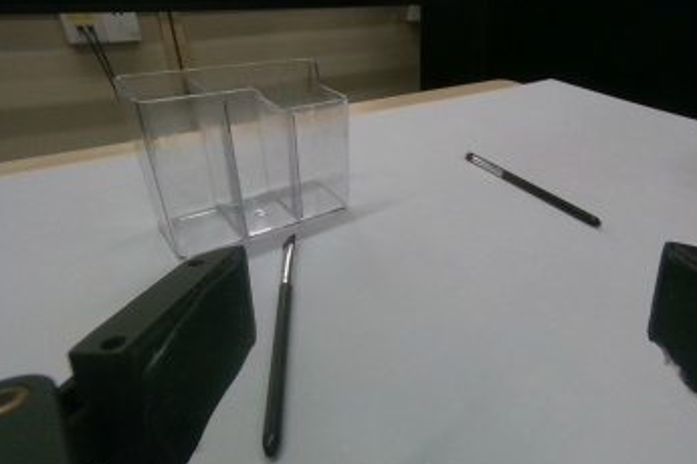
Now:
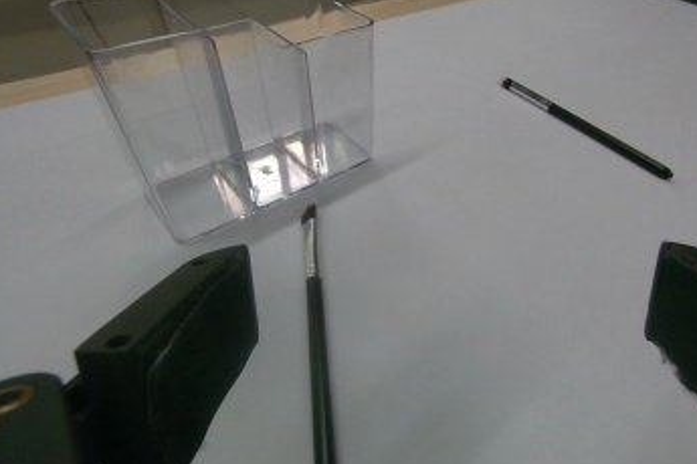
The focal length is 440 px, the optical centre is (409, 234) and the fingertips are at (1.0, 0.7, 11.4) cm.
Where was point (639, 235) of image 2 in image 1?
[569, 267]
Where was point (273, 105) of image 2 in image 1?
[270, 167]
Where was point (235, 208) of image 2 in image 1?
[230, 237]
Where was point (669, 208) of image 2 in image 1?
[598, 249]
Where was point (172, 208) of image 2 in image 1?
[180, 235]
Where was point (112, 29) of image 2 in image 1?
[153, 91]
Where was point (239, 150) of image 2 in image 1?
[238, 192]
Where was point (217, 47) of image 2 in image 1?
[229, 117]
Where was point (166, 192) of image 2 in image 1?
[177, 224]
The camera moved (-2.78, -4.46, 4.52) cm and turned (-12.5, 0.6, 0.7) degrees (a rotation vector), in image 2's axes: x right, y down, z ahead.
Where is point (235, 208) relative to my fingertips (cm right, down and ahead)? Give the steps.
Same point in image 1: (230, 237)
Lens distortion: small
Corrected for the turn = (230, 237) rotated by (12.5, -0.6, -0.7) degrees = (220, 142)
Parallax in y = 142 - 208 = -66 px
Pixels from centre = 142 - 234 = -92 px
Depth = (focal length * move down - pixels from centre * move ahead) / parallax = (440 * (-4.46) - (-92) * 4.52) / (-66) = (-1962.4 - (-415.84)) / (-66) = -1546.56 / (-66) = 23.4 cm
Right of the camera = (x - centre x) * depth / focal length = (235 - 409) * 23.4 / 440 = -9.3 cm
Down from the camera = (y - centre y) * depth / focal length = (208 - 234) * 23.4 / 440 = -1.4 cm
Offset = (right, down, depth) - fingertips = (-9.3, -1.4, 23.4) - (1.0, 0.7, 11.4) = (-10.3, -2.1, 12.0) cm
Would closing now pinch that exact spot? no
